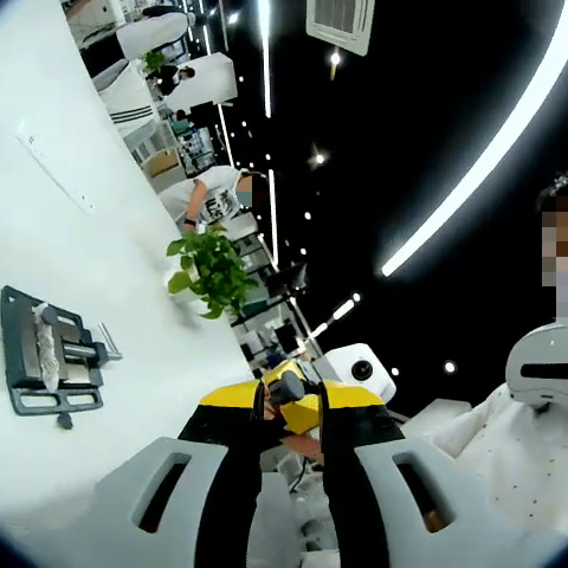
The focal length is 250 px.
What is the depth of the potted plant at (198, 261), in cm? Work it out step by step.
Real size ~ 27.5 cm
Edge pixels: (183, 235), (225, 308)
Size in pixels = sqrt((225 - 183)**2 + (308 - 235)**2) = 84 px
Depth = focal length * real size / size in pixels = 250 * 27.5 / 84 = 81.8 cm
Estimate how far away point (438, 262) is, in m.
2.407
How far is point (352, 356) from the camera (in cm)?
25.2
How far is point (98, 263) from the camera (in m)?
0.393
